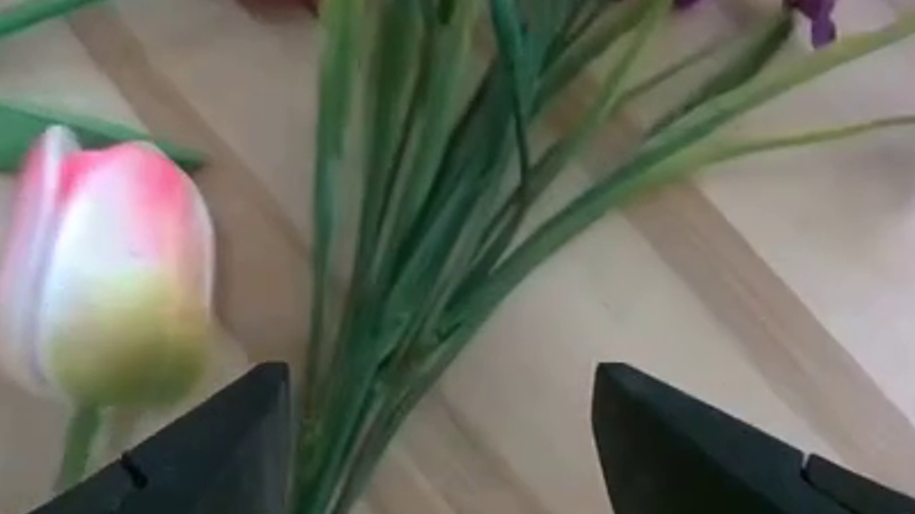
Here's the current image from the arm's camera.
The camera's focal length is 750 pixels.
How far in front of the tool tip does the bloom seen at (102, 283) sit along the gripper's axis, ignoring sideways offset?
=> 12 millimeters
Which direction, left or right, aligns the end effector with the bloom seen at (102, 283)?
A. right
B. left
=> B
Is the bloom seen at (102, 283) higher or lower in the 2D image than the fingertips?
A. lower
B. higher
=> B
